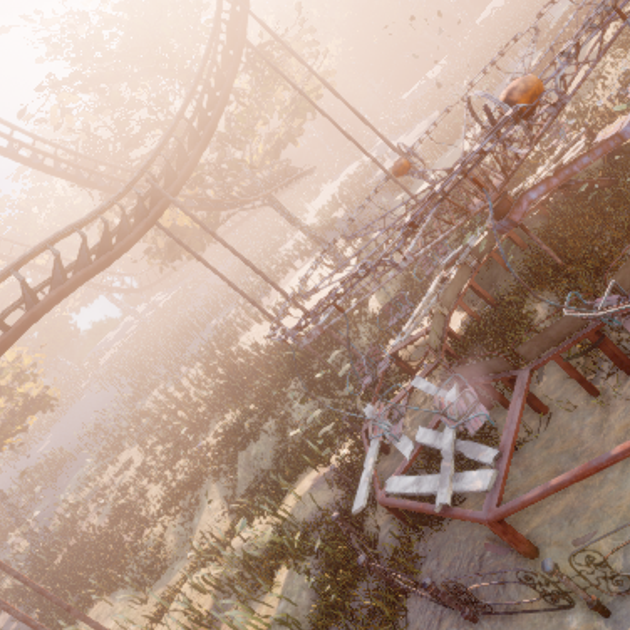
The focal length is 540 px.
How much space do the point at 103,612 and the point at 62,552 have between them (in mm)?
10845

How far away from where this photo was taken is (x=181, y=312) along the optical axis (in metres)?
60.7

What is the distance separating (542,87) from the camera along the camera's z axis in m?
6.04

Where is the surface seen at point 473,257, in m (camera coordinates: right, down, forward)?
(4.31, -1.58, 13.91)

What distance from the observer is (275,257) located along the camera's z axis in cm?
5212

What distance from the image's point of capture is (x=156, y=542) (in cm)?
2253

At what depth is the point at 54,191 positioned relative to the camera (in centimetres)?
7220

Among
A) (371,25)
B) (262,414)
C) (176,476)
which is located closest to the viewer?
(262,414)

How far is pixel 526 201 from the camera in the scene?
10.3m

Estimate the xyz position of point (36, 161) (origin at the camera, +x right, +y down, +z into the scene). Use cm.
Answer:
(-1121, -638, 2321)

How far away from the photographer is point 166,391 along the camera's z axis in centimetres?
3970

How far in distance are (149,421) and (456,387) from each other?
31828 mm

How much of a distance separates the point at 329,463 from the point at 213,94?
13.2 meters

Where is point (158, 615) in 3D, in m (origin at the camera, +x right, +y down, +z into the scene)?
(-5.10, 10.08, 19.52)

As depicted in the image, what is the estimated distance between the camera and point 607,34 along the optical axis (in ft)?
68.4

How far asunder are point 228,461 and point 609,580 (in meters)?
17.8

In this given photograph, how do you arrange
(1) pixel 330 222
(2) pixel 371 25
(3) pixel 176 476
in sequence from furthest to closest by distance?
(2) pixel 371 25 > (1) pixel 330 222 > (3) pixel 176 476

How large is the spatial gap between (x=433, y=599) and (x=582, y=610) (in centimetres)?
274

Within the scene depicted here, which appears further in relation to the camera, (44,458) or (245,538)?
(44,458)

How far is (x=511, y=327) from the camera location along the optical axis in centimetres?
1146

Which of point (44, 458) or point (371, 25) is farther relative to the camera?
point (371, 25)

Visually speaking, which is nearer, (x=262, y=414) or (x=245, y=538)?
(x=245, y=538)

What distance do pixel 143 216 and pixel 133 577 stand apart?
14.6 meters
